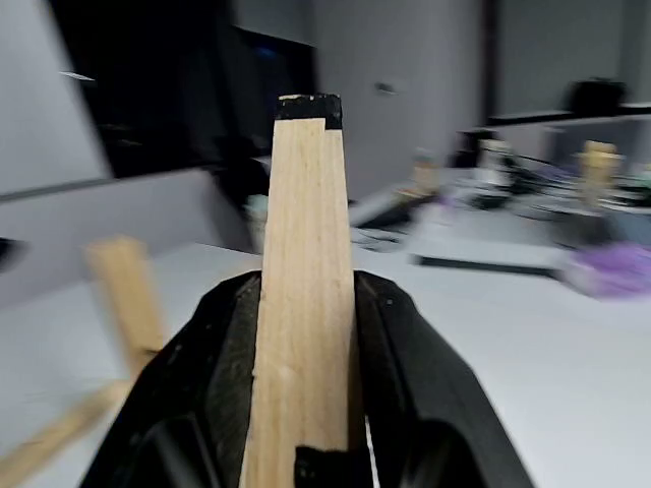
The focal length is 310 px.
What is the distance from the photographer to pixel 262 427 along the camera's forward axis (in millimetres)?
72

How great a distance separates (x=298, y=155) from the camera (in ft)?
0.375

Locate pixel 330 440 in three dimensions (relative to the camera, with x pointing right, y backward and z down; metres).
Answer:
(0.002, -0.070, 0.041)

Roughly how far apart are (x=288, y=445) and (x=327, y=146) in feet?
0.314

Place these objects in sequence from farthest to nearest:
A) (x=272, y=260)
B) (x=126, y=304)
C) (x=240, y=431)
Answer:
(x=126, y=304), (x=272, y=260), (x=240, y=431)

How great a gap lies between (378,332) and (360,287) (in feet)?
0.066

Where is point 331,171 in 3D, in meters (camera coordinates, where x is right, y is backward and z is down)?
(0.003, -0.110, -0.032)

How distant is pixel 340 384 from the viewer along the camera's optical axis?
0.247ft

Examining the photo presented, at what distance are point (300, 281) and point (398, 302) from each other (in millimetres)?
31

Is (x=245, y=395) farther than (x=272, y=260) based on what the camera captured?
No

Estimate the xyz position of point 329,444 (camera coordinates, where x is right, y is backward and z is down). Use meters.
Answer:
(0.002, -0.070, 0.042)

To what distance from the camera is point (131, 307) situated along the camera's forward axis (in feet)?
0.799

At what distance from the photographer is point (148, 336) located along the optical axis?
252mm

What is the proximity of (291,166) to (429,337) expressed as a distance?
7.8cm

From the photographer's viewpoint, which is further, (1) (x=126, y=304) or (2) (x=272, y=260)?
(1) (x=126, y=304)

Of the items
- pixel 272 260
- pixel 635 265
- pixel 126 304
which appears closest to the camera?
pixel 272 260

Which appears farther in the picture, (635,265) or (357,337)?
(635,265)

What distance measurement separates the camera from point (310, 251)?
9.7 cm

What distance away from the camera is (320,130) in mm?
118

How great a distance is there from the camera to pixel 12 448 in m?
0.336

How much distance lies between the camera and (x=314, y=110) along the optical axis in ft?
0.403

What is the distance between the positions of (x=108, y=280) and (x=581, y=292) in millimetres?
628

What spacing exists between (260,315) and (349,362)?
0.089 ft
